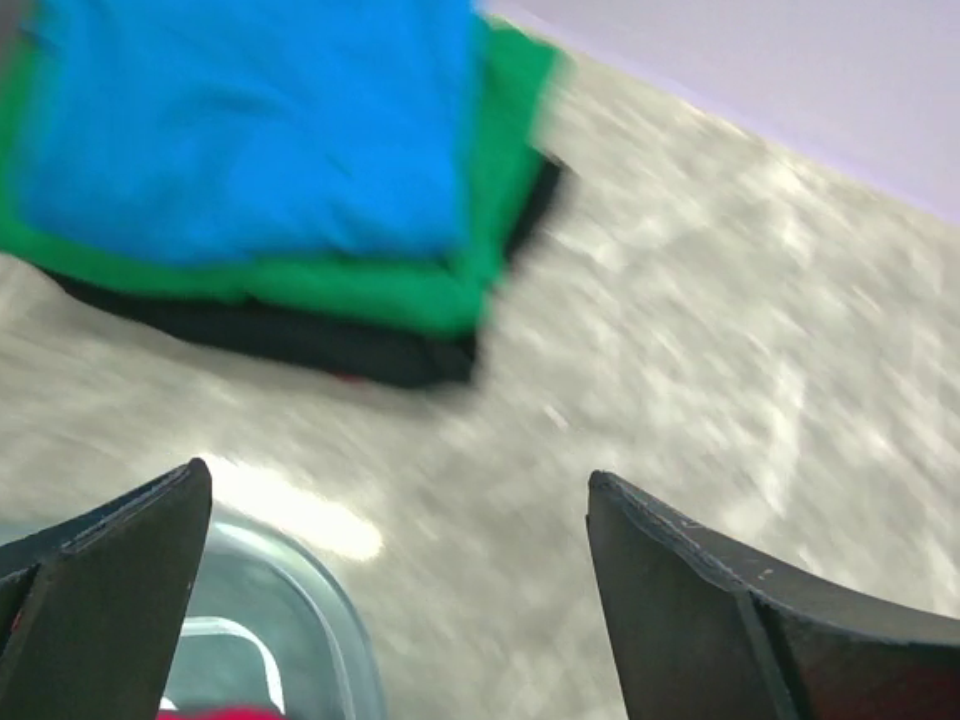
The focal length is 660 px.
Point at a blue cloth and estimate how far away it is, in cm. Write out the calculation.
Position in the image: (201, 132)
Opposite edges: (22, 134), (471, 134)
Size in the image = 471 - 22 = 449 px
Real size ≈ 20.3 cm
Distance = focal length * real size / size in the image = 660 * 20.3 / 449 = 29.8 cm
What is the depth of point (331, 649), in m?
0.274
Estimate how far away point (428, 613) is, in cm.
35.3
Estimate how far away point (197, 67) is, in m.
0.281
